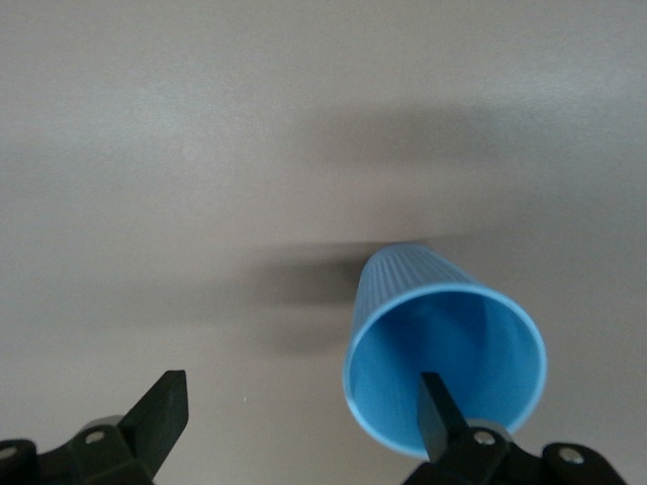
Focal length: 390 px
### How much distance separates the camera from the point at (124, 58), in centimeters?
21.6 centimeters.

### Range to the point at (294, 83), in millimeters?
220 millimeters.

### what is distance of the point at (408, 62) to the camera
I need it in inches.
8.5 inches.

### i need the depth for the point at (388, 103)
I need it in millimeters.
223 millimeters.

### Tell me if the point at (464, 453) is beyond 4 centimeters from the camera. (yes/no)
Yes.

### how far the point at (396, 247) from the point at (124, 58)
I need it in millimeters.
189 millimeters.

